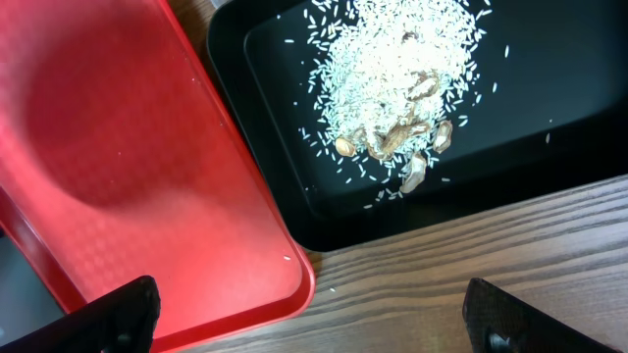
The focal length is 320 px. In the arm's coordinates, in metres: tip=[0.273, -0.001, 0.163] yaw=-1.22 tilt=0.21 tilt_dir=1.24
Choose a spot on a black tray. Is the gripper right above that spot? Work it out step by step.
Black tray: at (561, 76)
Where the gripper would land: (347, 159)
Gap right in the image: about 0.142 m
Gap up in the image: about 0.064 m
Image right, in the arm's axes = (cos(yaw), sin(yaw)) = (cos(-1.22), sin(-1.22)) = (0.344, -0.939)
Image up, in the arm's axes = (-sin(yaw), cos(yaw)) = (0.939, 0.344)
Move = gap right * image right + gap up * image up = 0.142 * (0.344, -0.939) + 0.064 * (0.939, 0.344) = (0.109, -0.111) m
Target = tip + move = (0.273, -0.001) + (0.109, -0.111) = (0.382, -0.112) m
Length of the move = sqrt(0.109^2 + (-0.111)^2) = 0.156 m
Lined up (within 0.02 m)? 0.156 >= 0.02, so no
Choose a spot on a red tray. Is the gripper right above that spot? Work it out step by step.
Red tray: at (135, 199)
Where the gripper would land: (347, 159)
Gap right in the image: about -0.204 m
Gap up in the image: about -0.052 m
Image right, in the arm's axes = (cos(yaw), sin(yaw)) = (cos(-1.22), sin(-1.22)) = (0.344, -0.939)
Image up, in the arm's axes = (-sin(yaw), cos(yaw)) = (0.939, 0.344)
Move = gap right * image right + gap up * image up = -0.204 * (0.344, -0.939) + (-0.052) * (0.939, 0.344) = (-0.119, 0.174) m
Target = tip + move = (0.273, -0.001) + (-0.119, 0.174) = (0.154, 0.173) m
Length of the move = sqrt((-0.119)^2 + 0.174^2) = 0.211 m
Lined up (within 0.02 m)? 0.211 >= 0.02, so no
